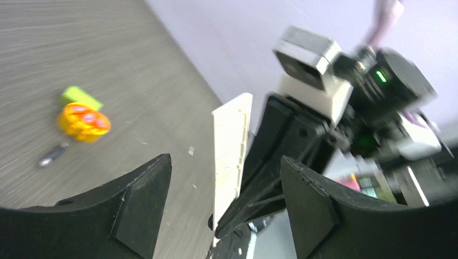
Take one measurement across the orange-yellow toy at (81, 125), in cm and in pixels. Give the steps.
True size ≈ 5.1 cm
Edge pixels: (74, 138), (92, 109)
Apparent size = √((92 − 74)² + (138 − 109)²) = 34 px
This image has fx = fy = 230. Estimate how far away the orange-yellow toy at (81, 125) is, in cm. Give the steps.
Distance from the camera = focal length × true size ÷ apparent size = 230 × 5.1 ÷ 34 = 34.5 cm
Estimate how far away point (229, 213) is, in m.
0.20
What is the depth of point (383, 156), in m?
0.27
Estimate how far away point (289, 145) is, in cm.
19.2
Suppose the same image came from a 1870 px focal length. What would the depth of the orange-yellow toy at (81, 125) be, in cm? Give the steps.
Distance from the camera = focal length × true size ÷ apparent size = 1870 × 5.1 ÷ 34 = 280.5 cm
